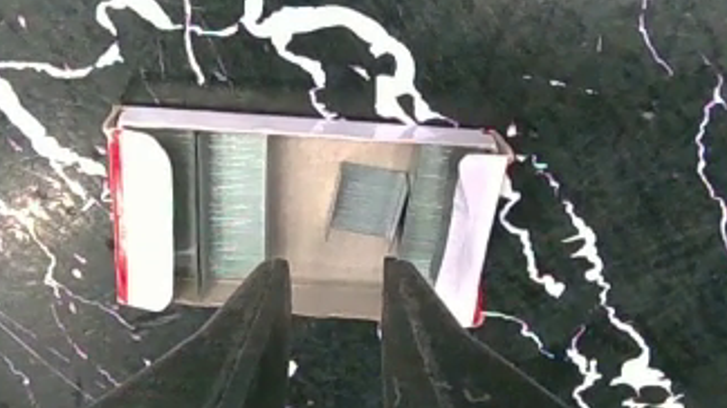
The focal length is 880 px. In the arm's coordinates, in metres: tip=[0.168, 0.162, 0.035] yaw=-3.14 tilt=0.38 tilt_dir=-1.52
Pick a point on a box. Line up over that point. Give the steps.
Box: at (221, 193)
Spot straight below the gripper: (339, 220)
Offset right in the image ≈ -0.022 m
Offset up in the image ≈ 0.005 m
Image right, in the arm's axes = (cos(yaw), sin(yaw)) = (cos(-3.14), sin(-3.14)) = (-1.000, -0.002)
Image up, in the arm's axes = (-sin(yaw), cos(yaw)) = (0.002, -1.000)
Move = offset right × image right + offset up × image up = -0.022 × (-1.000, -0.002) + 0.005 × (0.002, -1.000) = (0.022, -0.005) m
New position = tip + move = (0.168, 0.162) + (0.022, -0.005) = (0.190, 0.157) m
Length of the move = √(0.022² + (-0.005)²) = 0.023 m
Lined up before moving (within 0.02 m)? 0.023 ≥ 0.02, so no
